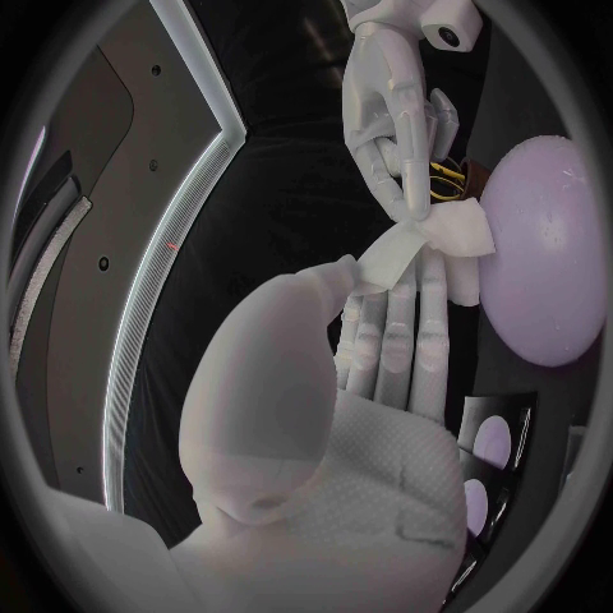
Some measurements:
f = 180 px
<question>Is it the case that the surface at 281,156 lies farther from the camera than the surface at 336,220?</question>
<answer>yes</answer>
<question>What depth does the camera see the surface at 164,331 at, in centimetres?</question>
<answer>91.7</answer>
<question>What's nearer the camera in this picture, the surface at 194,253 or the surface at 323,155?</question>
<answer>surface at 323,155</answer>
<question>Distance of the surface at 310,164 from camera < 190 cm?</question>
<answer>yes</answer>
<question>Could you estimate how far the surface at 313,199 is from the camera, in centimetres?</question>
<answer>77.8</answer>
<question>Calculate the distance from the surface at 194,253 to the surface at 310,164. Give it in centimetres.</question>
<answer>87.3</answer>
